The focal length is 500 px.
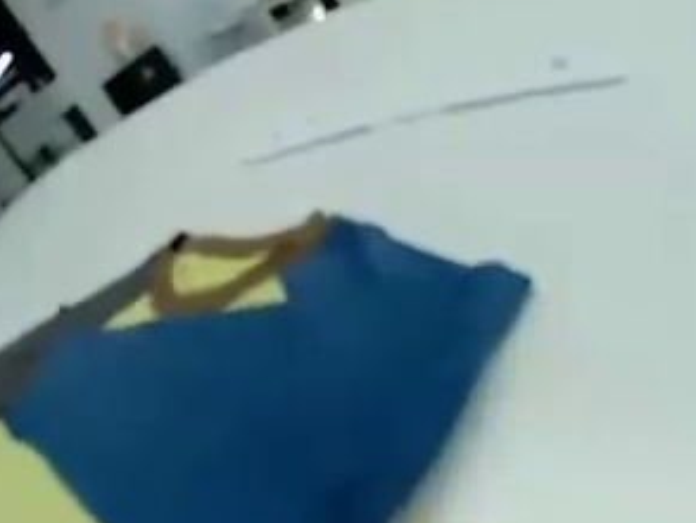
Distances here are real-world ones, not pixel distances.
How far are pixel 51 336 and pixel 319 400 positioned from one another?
0.979 ft

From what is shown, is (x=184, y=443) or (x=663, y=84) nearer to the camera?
(x=184, y=443)

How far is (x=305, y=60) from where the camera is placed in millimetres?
636

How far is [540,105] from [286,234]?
0.551ft

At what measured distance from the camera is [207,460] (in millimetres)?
171

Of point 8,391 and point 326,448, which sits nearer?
point 326,448

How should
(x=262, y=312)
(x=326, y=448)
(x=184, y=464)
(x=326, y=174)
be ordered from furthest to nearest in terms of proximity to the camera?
(x=326, y=174) > (x=262, y=312) > (x=184, y=464) > (x=326, y=448)

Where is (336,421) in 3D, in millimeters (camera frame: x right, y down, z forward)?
(-4, 53, 158)

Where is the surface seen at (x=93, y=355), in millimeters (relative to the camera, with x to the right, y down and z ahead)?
(-159, 56, 278)

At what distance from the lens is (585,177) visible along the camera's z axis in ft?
0.67

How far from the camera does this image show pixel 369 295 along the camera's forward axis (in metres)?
0.20

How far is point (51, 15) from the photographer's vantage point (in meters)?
2.38

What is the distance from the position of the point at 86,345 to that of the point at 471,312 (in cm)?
25.1

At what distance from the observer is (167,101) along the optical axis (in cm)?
105.9

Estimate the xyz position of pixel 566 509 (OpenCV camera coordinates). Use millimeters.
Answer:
(57, 63, 109)

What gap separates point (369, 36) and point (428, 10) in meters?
0.09

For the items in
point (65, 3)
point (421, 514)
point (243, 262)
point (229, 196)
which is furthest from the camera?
point (65, 3)

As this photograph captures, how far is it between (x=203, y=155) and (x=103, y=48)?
2.60m

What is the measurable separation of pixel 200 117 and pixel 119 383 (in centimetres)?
52.7

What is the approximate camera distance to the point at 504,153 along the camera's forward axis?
0.25 m

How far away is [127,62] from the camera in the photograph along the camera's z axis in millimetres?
2410

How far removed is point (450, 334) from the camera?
0.532 feet

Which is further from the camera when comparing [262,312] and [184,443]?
[262,312]
